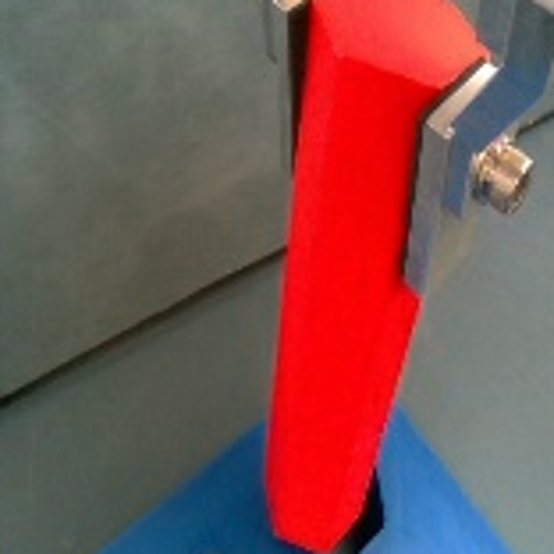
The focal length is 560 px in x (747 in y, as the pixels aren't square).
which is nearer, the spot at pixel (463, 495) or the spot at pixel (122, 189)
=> The spot at pixel (463, 495).
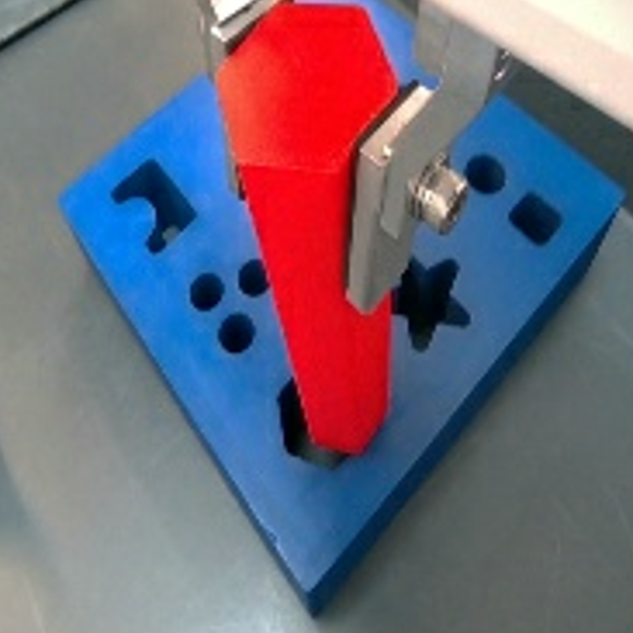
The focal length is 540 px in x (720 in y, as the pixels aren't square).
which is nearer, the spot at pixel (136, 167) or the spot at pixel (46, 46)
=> The spot at pixel (136, 167).
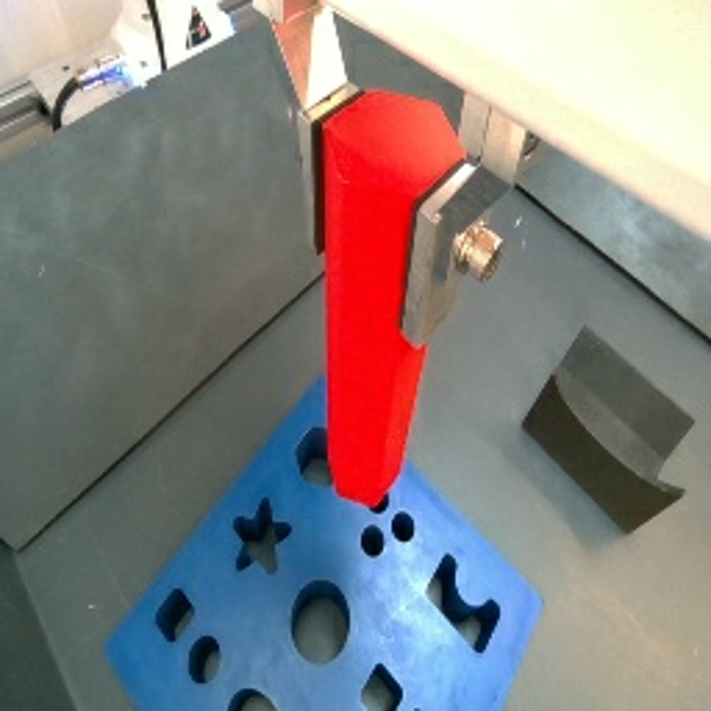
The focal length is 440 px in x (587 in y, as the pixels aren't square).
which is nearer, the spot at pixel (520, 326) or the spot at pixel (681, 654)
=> The spot at pixel (681, 654).
